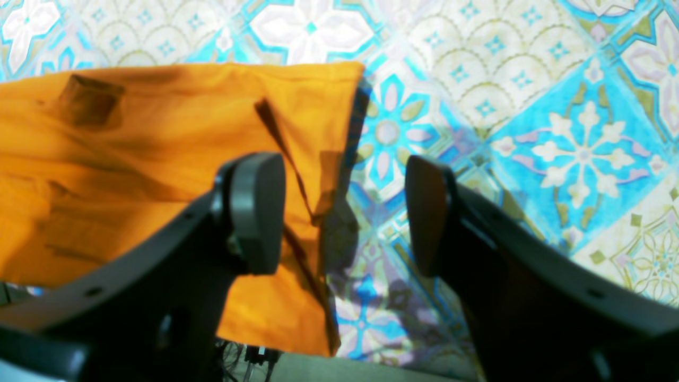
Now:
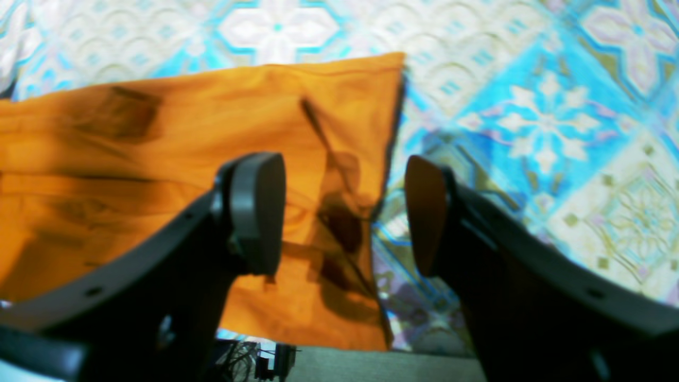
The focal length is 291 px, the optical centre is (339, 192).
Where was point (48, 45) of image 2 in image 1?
[66, 22]
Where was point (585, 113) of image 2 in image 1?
[621, 149]
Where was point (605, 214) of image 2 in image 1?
[630, 254]
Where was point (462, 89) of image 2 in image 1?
[498, 111]
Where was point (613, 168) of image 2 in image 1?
[642, 209]
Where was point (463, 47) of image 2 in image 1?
[502, 67]
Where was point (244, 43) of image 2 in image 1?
[275, 41]
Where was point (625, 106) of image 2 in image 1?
[657, 147]
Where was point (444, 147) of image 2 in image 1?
[475, 169]
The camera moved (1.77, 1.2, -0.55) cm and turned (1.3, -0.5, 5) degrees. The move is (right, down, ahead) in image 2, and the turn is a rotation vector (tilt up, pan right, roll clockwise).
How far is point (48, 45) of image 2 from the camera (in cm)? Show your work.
Match in image 1: (66, 22)
Lens distortion: too large to triangulate
Estimated depth ≈ 22.5 cm
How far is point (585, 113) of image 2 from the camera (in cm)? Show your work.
Match in image 1: (621, 149)
Lens distortion: small
Without the rotation = (621, 149) rotated by (-1.3, 0.5, -5) degrees = (620, 131)
Disparity in x = 620 - 585 = 35 px
Pixels from centre = 620 - 339 = 281 px
Depth = (focal length · move right - pixels from centre · move ahead) / disparity = (291 · 1.77 - 281 · (-0.55)) / 35 = (515.07 - (-154.55)) / 35 = 669.62 / 35 = 19.1 cm
